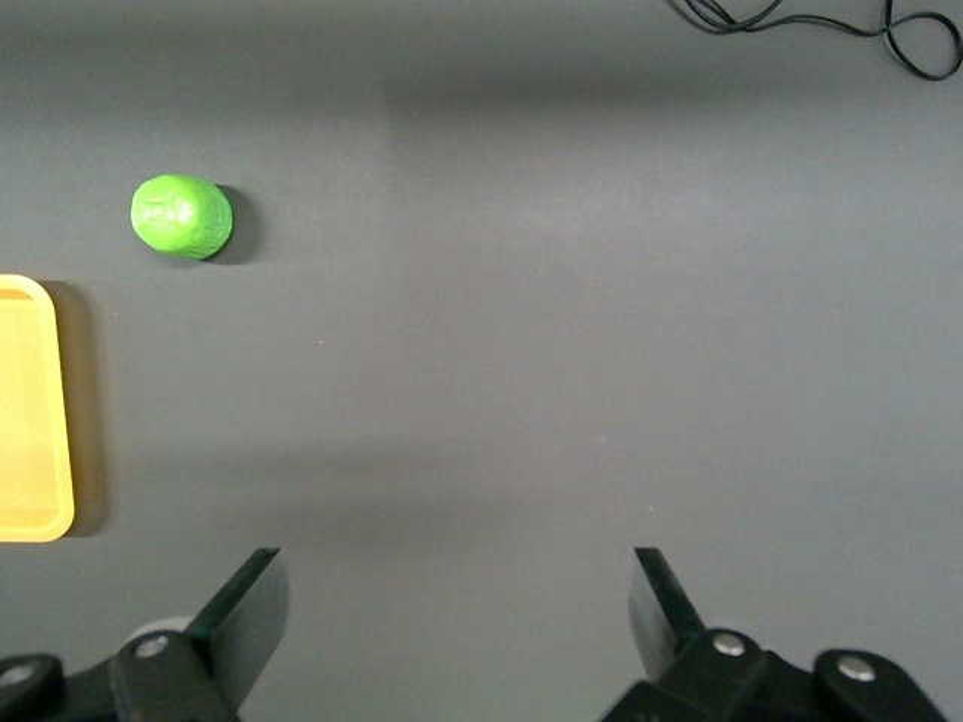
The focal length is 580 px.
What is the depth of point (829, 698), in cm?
9.2
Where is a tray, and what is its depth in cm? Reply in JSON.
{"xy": [30, 405], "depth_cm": 58.8}
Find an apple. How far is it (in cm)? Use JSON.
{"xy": [181, 217], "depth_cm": 49.4}
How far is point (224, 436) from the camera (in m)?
0.586
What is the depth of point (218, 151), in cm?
54.8
